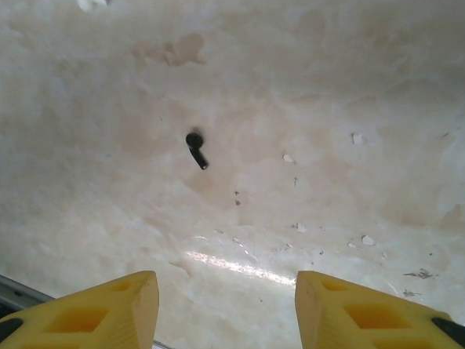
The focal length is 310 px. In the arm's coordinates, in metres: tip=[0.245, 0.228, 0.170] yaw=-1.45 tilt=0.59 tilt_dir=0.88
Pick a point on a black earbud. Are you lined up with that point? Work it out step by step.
Black earbud: at (194, 140)
Where the gripper would land: (311, 209)
Error right in the image ≈ -0.096 m
Error up in the image ≈ 0.054 m
Image right, in the arm's axes = (cos(yaw), sin(yaw)) = (cos(-1.45), sin(-1.45)) = (0.121, -0.993)
Image up, in the arm's axes = (-sin(yaw), cos(yaw)) = (0.993, 0.121)
Move = error right × image right + error up × image up = -0.096 × (0.121, -0.993) + 0.054 × (0.993, 0.121) = (0.042, 0.102) m
New position = tip + move = (0.245, 0.228) + (0.042, 0.102) = (0.287, 0.330) m
Length of the move = √(0.042² + 0.102²) = 0.110 m
Lined up (within 0.02 m)? 0.110 ≥ 0.02, so no
